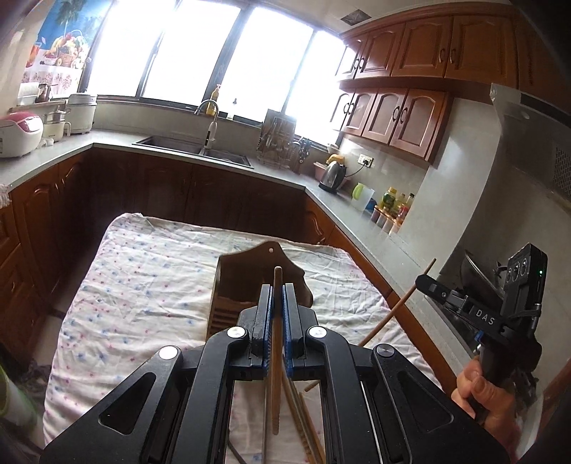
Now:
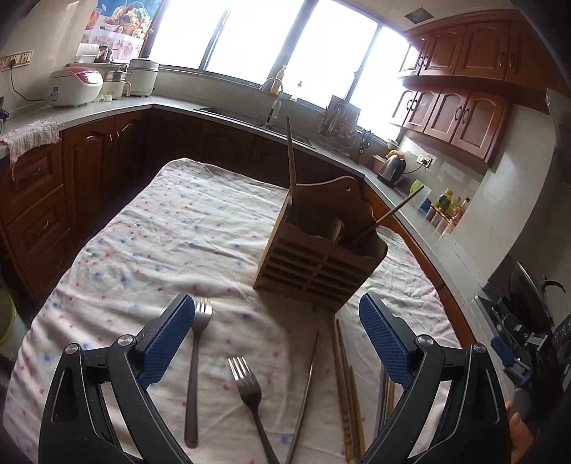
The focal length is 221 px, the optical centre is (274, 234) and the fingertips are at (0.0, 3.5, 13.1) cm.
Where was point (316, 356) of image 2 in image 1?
[268, 391]
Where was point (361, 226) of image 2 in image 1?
[289, 277]
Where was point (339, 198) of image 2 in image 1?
[264, 257]
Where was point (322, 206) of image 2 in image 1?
[249, 268]
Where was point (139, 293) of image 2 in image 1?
[117, 366]
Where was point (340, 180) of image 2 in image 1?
[263, 244]
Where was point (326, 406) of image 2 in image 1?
[284, 428]
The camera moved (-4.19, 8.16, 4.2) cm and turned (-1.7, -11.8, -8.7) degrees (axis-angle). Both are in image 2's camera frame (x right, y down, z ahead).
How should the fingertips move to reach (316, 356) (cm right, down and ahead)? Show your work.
In image 1: (268, 391)
Lens distortion: too large to triangulate
Depth by eye ≈ 25.2 cm
Right of the camera ≈ 5.5 cm
Down from the camera ≈ 15.9 cm
From the fingertips = (right, down, depth) - fingertips = (5.5, 15.9, 25.2) - (0.0, 3.5, 13.1) = (5.5, 12.4, 12.1) cm
Would the fingertips close on that exact spot? no
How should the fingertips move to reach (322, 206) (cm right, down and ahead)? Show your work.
In image 1: (249, 268)
Lens distortion: small
With the camera's turn undone = (249, 268) rotated by (1.7, 11.8, 8.7) degrees = (290, 261)
Disparity in y = 261 - 206 = 55 px
Pixels from centre = 261 - 234 = 27 px
Depth = (focal length · move down - pixels from centre · move ahead) / disparity = (221 · 8.16 - 27 · 4.2) / 55 = (1803.36 - 113.4) / 55 = 1689.96 / 55 = 30.7 cm
Right of the camera = (x - centre x) · depth / focal length = (322 - 274) · 30.7 / 221 = 6.7 cm
Down from the camera = (y - centre y) · depth / focal length = (206 - 234) · 30.7 / 221 = -3.9 cm
From the fingertips = (right, down, depth) - fingertips = (6.7, -3.9, 30.7) - (0.0, 3.5, 13.1) = (6.7, -7.4, 17.6) cm
Would the fingertips close on that exact spot? no
